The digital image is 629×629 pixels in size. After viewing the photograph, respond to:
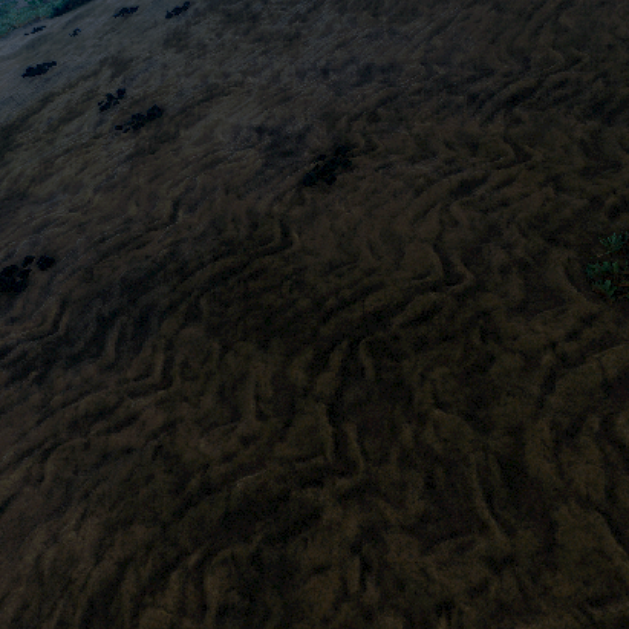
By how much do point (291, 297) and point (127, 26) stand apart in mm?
10523

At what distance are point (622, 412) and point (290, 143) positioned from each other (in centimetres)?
403

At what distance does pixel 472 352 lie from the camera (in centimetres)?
266

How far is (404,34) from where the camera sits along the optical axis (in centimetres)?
603

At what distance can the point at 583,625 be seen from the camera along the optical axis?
5.65 feet

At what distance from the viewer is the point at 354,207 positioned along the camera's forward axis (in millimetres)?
3967

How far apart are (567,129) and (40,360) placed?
446cm

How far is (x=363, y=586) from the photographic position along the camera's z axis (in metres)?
2.04

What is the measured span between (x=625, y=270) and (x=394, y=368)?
4.66 ft

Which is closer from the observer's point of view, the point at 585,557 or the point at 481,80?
the point at 585,557

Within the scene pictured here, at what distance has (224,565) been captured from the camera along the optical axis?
227 cm

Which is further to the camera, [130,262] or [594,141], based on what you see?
[130,262]

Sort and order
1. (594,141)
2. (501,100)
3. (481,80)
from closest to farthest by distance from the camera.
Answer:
(594,141)
(501,100)
(481,80)

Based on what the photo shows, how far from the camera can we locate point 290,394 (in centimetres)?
289

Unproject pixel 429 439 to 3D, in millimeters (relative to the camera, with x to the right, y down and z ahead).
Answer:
(570, 619, 2378)

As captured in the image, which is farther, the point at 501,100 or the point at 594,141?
the point at 501,100

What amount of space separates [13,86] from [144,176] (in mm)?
7273

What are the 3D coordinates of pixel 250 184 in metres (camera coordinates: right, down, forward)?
(-0.61, -1.25, 4.76)

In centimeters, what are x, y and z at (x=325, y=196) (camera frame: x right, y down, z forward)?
(10, -101, 422)

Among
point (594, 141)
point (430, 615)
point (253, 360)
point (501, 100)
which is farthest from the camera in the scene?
point (501, 100)

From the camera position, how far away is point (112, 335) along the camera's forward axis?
3.74m

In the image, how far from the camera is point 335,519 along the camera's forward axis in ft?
7.43

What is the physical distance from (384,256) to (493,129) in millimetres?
1688
